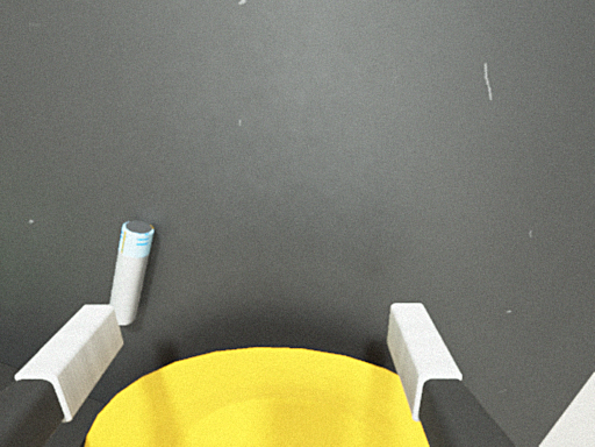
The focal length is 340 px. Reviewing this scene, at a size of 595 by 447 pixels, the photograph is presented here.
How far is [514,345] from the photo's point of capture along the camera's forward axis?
5.91 inches

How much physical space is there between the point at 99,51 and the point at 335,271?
112mm

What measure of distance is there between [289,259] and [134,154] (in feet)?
0.23

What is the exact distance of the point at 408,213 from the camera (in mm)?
127

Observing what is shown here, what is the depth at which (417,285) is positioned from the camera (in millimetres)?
139

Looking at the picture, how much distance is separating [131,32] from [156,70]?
1.2cm

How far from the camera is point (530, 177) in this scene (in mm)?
120

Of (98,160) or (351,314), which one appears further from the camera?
(351,314)

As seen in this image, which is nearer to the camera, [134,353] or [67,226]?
[67,226]

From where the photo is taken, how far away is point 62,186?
126 millimetres

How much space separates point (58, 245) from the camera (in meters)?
0.14

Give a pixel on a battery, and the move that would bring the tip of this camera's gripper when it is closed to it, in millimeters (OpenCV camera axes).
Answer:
(130, 269), offset (-49, -13, 24)

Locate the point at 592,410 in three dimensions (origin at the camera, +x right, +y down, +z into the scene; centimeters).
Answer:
(92.7, 58.7, 106.8)

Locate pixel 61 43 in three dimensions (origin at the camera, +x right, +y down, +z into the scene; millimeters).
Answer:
(-75, -57, 107)

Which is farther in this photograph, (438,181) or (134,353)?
(134,353)

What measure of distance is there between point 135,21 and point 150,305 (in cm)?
10.7

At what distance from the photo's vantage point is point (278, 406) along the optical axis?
0.16 metres

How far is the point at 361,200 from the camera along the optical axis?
4.93 inches
